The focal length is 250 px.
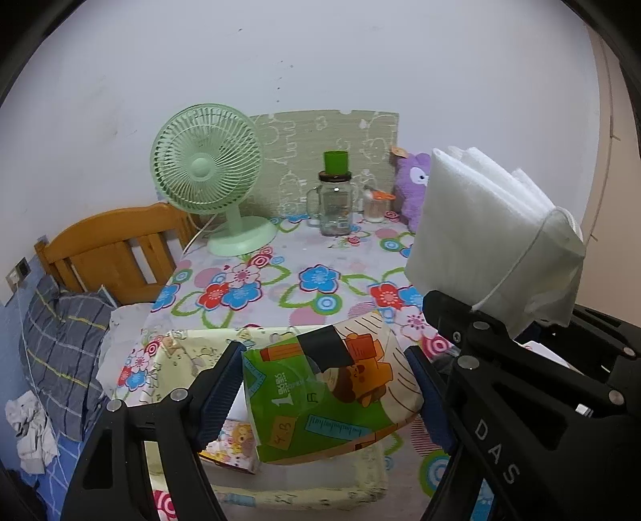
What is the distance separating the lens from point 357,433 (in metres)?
0.080

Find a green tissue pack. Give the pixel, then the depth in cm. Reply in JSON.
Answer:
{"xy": [329, 391], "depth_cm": 9.1}

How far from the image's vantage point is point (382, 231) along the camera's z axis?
570 millimetres

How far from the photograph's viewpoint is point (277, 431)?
0.082m

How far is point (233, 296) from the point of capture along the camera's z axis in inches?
16.08

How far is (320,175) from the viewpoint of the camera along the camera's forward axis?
0.487 m

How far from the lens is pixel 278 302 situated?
1.290ft

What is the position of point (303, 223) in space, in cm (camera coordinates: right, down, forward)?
(-5.1, -14.6, 62.4)

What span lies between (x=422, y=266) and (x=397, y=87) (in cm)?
60.6

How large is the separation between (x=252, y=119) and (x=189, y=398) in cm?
62.7

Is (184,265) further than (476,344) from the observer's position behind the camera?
Yes

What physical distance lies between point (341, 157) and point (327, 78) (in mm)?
235

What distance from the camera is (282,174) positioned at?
59.7 cm

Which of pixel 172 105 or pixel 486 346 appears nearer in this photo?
pixel 486 346

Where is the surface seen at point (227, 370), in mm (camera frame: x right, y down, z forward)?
(-39, 37, 91)

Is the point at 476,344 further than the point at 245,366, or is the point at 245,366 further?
the point at 245,366

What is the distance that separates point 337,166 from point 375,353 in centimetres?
45.8

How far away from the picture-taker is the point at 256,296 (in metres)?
0.408

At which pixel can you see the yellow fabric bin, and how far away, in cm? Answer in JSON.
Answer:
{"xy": [184, 353], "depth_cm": 22.6}
